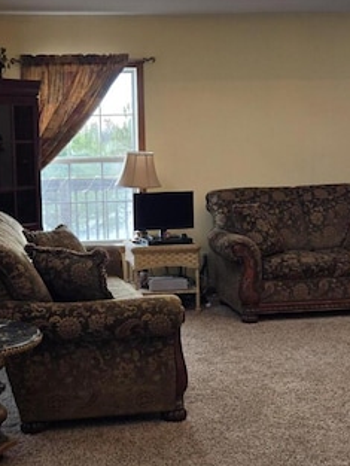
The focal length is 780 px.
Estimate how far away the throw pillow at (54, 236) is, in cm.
479.7
